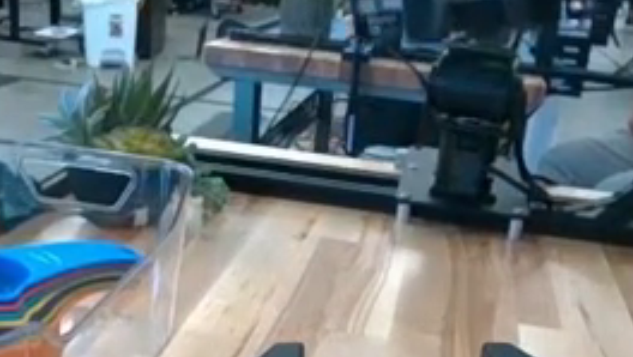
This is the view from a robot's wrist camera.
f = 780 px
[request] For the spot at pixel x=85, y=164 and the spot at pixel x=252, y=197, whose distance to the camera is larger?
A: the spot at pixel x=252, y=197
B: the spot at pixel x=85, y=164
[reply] A
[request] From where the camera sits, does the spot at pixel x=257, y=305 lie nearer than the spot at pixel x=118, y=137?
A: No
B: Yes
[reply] B
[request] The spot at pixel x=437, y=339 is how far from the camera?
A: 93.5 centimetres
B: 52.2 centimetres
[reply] B
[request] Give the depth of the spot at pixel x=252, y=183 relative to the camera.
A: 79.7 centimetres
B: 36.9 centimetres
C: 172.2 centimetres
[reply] A
